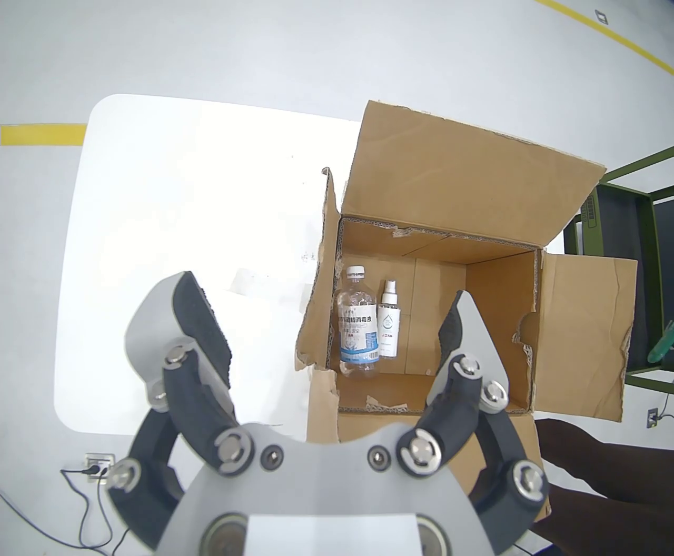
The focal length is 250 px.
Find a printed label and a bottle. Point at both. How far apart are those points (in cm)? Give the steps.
Printed label: pixel (359, 346), depth ≈ 39.0 cm
Bottle: pixel (356, 301), depth ≈ 40.3 cm
Offset in the image plane ≈ 6.8 cm
Depth offset = 40.3 - 39.0 = 1.3 cm
Distance = √(offset in the image plane² + depth offset²) = √(6.8² + 1.3²) = 6.9 cm
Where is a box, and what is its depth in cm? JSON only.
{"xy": [445, 207], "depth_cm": 30.3}
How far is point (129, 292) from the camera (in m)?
0.408
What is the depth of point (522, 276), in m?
0.372
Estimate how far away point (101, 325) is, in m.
0.397
